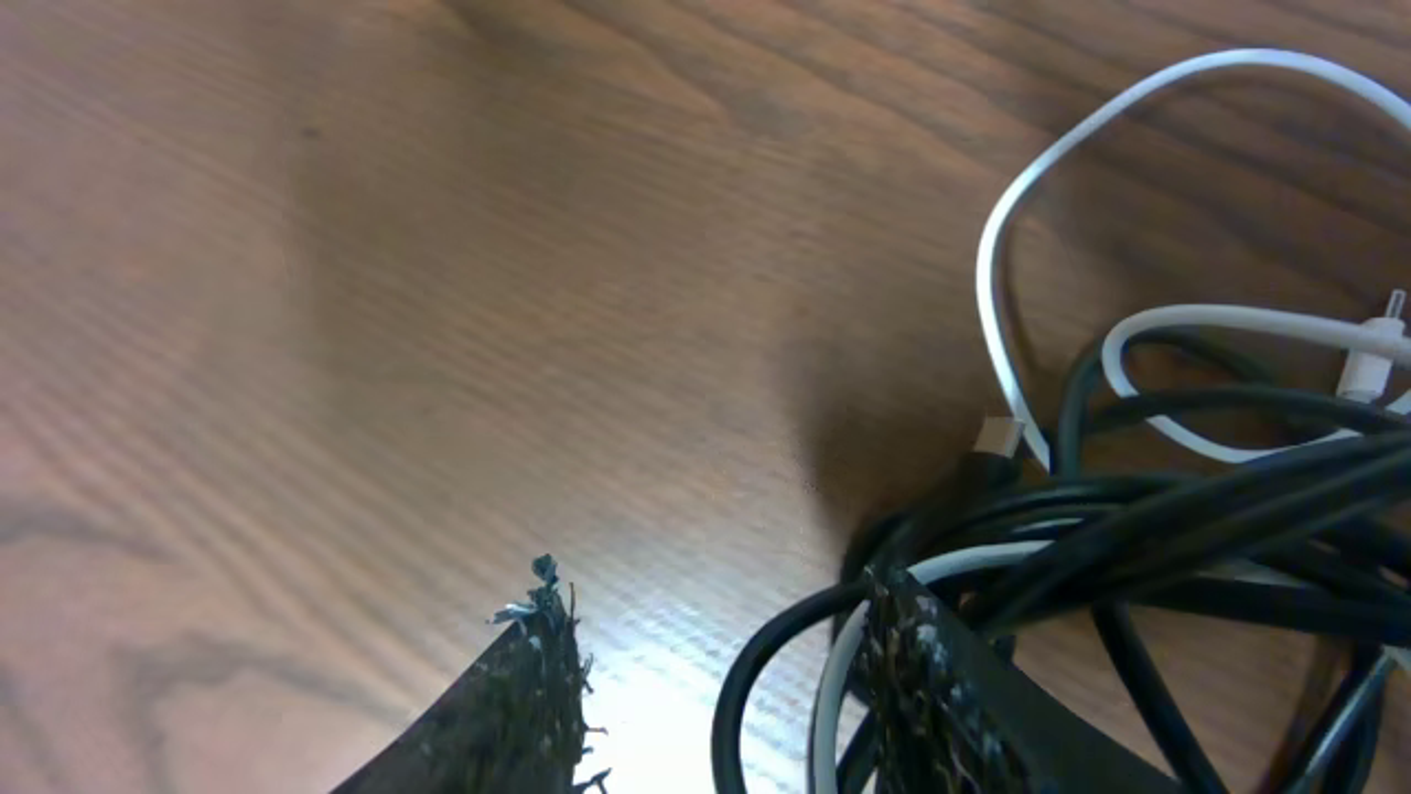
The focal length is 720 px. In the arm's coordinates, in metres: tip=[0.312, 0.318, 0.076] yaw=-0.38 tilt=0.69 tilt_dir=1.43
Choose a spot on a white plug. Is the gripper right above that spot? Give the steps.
White plug: at (1363, 378)
Going straight down, the gripper lands at: (763, 617)
Error right in the image ≈ 0.131 m
Error up in the image ≈ 0.052 m
Image right, in the arm's axes = (cos(yaw), sin(yaw)) = (cos(-0.38), sin(-0.38)) = (0.929, -0.371)
Image up, in the arm's axes = (-sin(yaw), cos(yaw)) = (0.371, 0.929)
Move = error right · image right + error up · image up = 0.131 · (0.929, -0.371) + 0.052 · (0.371, 0.929) = (0.141, 0.000) m
New position = tip + move = (0.312, 0.318) + (0.141, 0.000) = (0.453, 0.318) m
Distance to move = √(0.141² + 0.000²) = 0.141 m
Lined up (within 0.02 m)? 0.141 ≥ 0.02, so no
